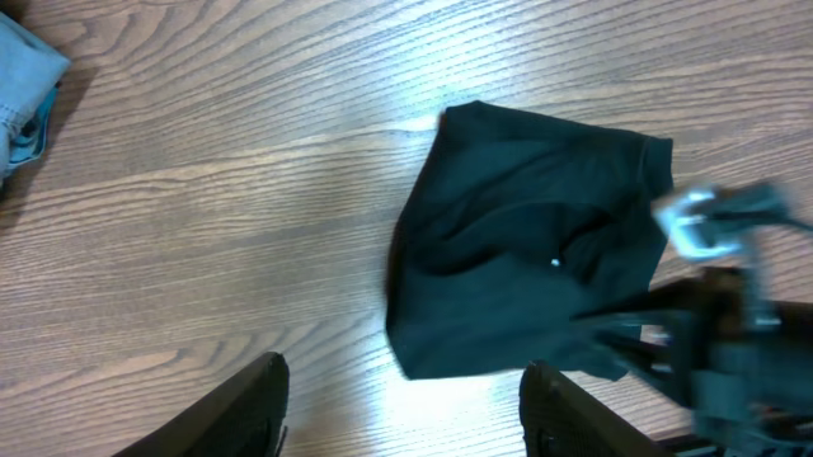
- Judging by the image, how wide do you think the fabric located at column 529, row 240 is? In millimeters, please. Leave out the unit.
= 238
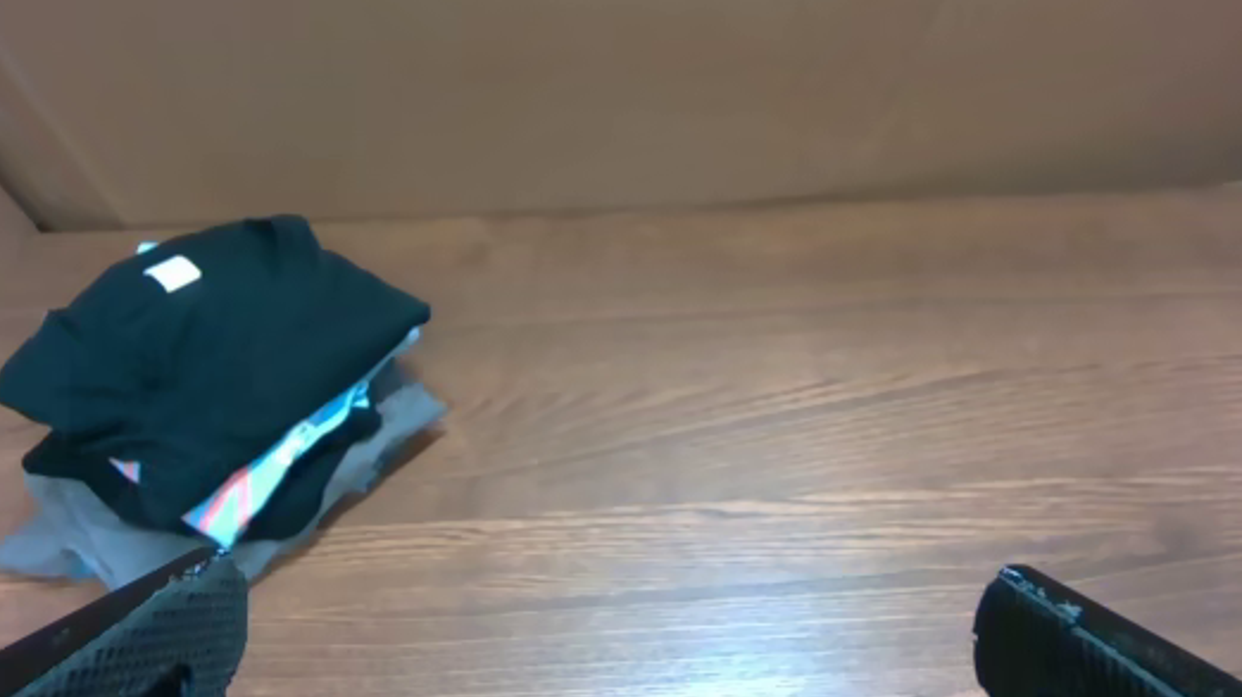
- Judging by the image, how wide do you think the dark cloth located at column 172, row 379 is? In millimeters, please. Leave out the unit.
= 254
